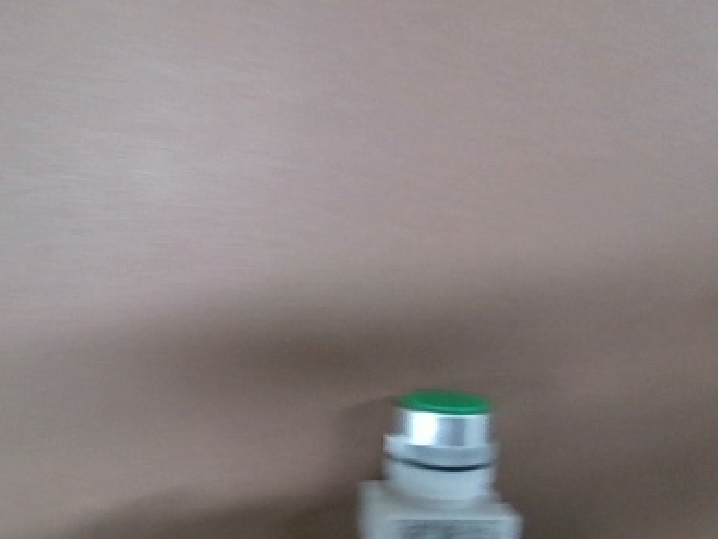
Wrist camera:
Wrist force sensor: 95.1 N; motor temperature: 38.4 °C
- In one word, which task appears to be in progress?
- Pressing
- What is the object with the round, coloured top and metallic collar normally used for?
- It is normally pressed to operate or start a piece of equipment.
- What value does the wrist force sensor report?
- The wrist force sensor reports 95.1 N.
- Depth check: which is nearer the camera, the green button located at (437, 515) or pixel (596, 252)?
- the green button located at (437, 515)
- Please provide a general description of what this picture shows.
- The picture shows a slightly blurred view of a green push button with a silver metallic collar on a pale housing, near the bottom of the frame, against a plain brownish surface.
